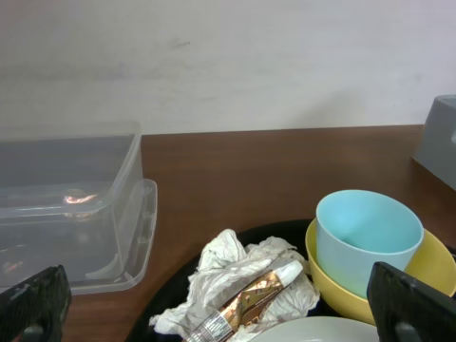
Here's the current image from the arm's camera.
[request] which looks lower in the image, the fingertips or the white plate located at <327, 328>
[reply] the white plate located at <327, 328>
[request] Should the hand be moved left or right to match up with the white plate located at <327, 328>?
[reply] right
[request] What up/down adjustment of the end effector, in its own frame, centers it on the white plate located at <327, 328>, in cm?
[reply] down: 14.7cm
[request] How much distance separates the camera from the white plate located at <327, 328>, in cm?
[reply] 24.4cm
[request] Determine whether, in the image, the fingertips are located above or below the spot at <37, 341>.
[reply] above
